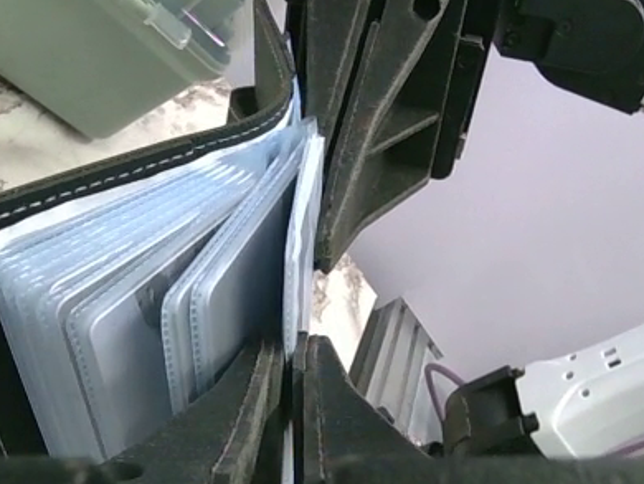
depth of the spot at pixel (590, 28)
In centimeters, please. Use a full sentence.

From where the picture was taken, the spot at pixel (590, 28) is about 26.0 centimeters away.

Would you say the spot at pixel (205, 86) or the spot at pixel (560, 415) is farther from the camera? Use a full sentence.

Between the spot at pixel (205, 86) and the spot at pixel (560, 415), the one lying at greater depth is the spot at pixel (205, 86).

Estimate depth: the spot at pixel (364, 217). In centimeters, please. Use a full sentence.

From the lens, the spot at pixel (364, 217) is about 20.5 centimeters away.

